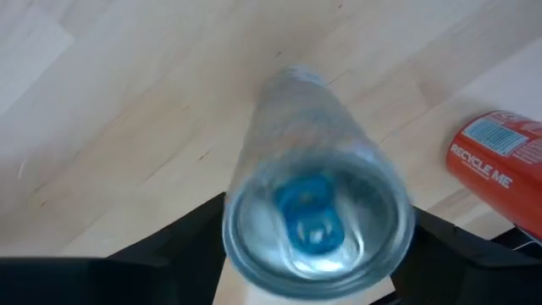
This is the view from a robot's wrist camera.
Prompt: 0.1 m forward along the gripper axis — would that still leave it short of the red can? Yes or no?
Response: no

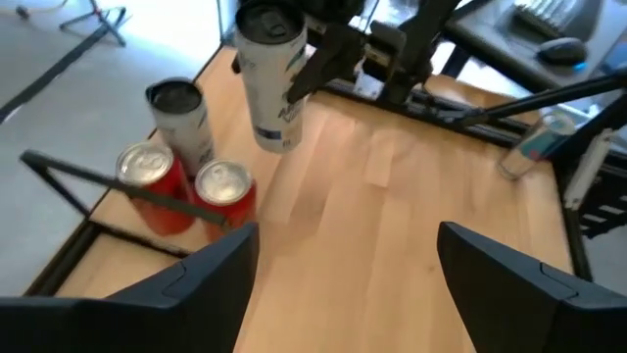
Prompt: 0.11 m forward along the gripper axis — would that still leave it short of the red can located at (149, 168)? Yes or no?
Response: yes

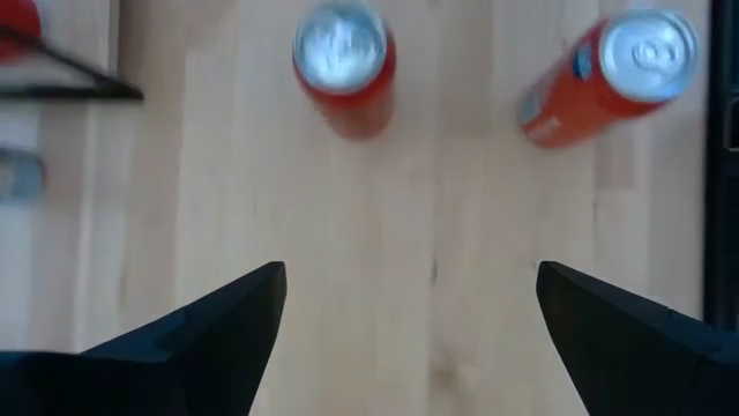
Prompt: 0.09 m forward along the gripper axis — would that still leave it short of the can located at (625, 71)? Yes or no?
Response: yes

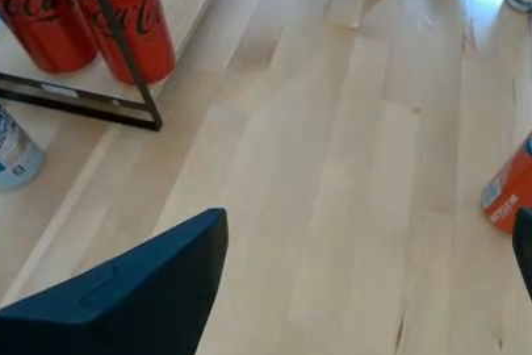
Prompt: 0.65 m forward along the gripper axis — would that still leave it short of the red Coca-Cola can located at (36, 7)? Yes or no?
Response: no

